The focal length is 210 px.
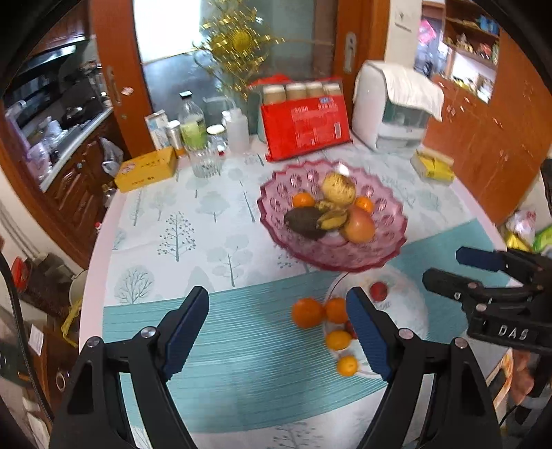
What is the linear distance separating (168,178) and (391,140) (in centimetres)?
68.7

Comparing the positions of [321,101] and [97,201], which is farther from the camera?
[97,201]

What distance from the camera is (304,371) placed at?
0.260m

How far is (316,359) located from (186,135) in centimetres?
60.7

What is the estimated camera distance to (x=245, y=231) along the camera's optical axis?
1.351 feet

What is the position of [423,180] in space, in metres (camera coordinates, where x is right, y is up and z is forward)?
(0.460, 0.167, 0.526)

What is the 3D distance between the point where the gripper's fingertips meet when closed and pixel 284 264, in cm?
24.0

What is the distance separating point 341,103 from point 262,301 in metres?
0.575

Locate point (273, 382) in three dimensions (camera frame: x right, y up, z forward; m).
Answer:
(-0.001, -0.212, 0.250)

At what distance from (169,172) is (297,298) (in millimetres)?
461

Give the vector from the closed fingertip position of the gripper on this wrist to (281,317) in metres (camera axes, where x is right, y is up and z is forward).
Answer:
(0.011, -0.095, 0.181)

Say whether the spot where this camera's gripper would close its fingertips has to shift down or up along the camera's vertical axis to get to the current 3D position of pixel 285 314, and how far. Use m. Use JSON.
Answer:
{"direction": "down", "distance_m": 0.090}

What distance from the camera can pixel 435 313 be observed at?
0.969 feet

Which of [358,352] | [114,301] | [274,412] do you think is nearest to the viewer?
[274,412]

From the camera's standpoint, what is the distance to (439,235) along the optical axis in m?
0.405

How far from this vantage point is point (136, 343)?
2.47 inches

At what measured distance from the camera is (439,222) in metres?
0.429

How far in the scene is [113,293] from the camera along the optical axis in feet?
1.055

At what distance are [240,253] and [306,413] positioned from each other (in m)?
0.293

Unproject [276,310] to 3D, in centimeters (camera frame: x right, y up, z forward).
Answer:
(0.3, -12.0, 32.0)

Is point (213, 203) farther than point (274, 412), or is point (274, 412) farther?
point (213, 203)

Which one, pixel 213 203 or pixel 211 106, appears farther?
pixel 211 106

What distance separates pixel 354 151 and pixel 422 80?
0.362 meters

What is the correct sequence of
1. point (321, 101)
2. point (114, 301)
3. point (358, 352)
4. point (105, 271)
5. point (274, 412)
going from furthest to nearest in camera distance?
point (321, 101)
point (105, 271)
point (114, 301)
point (358, 352)
point (274, 412)

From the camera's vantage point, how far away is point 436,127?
151.4cm

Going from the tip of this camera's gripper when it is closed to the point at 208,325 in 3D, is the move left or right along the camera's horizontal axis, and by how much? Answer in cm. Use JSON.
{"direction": "left", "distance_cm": 10.3}

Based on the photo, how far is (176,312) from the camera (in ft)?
0.281
